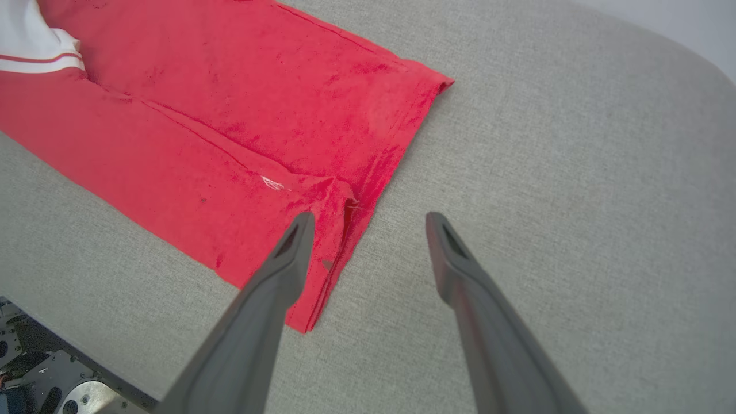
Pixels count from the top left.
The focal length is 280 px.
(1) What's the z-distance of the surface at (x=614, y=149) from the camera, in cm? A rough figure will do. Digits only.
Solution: 23
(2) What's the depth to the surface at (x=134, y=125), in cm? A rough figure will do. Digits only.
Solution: 23
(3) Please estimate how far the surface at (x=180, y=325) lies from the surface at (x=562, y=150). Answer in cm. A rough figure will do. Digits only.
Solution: 33
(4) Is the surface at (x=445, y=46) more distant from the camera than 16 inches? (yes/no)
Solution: no
